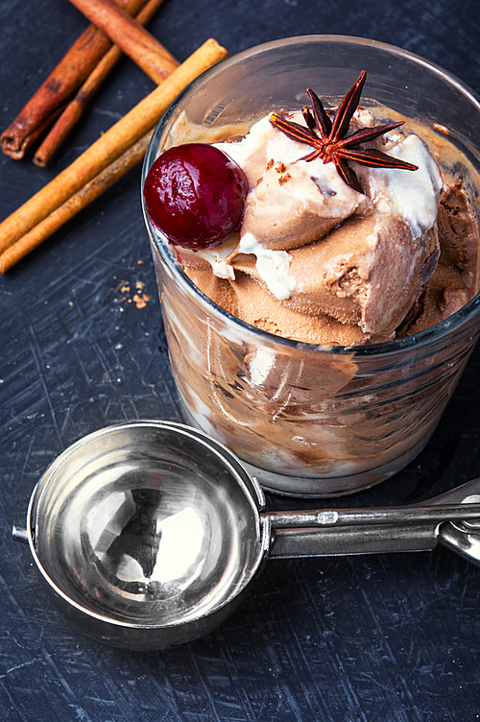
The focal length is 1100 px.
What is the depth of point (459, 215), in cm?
24.6
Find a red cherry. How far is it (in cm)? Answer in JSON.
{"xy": [195, 195], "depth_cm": 21.1}
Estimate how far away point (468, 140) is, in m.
0.254
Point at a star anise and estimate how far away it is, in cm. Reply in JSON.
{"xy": [339, 137], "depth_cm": 22.2}
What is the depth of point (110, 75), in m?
0.325
